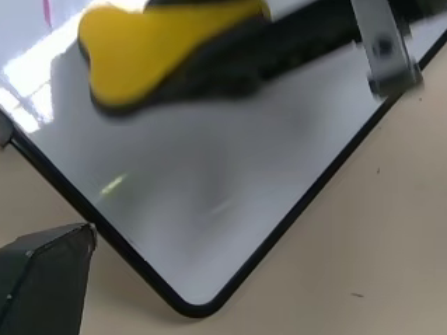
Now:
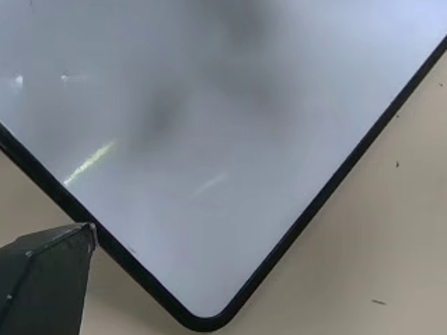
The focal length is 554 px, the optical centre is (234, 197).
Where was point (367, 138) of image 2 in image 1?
[351, 145]
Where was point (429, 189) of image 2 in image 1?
[408, 193]
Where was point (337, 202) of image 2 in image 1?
[321, 204]
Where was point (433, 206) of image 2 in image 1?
[411, 208]
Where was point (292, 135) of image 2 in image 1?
[279, 141]
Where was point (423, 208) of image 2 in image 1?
[402, 209]
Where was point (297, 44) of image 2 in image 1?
hidden
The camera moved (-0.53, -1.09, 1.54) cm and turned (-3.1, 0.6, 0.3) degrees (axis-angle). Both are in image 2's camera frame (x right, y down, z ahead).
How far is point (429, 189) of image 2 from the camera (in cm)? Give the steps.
Same point in image 1: (408, 193)
Lens distortion: small
With the camera's turn undone = (408, 193) rotated by (3.1, -0.6, -0.3) degrees = (402, 162)
Disparity in x = 402 - 429 = -27 px
Pixels from centre = 402 - 234 = 168 px
Depth = (focal length × move right - pixels from centre × move ahead) / disparity = (554 × (-0.53) - 168 × 1.54) / (-27) = (-293.62 - 258.72) / (-27) = -552.34 / (-27) = 20.5 cm
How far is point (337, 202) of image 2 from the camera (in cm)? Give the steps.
Same point in image 1: (321, 204)
Lens distortion: small
With the camera's turn undone = (321, 204) rotated by (3.1, -0.6, -0.3) degrees = (315, 174)
Disparity in y = 174 - 202 = -28 px
Pixels from centre = 174 - 197 = -23 px
Depth = (focal length × move down - pixels from centre × move ahead) / disparity = (554 × (-1.09) - (-23) × 1.54) / (-28) = (-603.86 - (-35.42)) / (-28) = -568.44 / (-28) = 20.3 cm
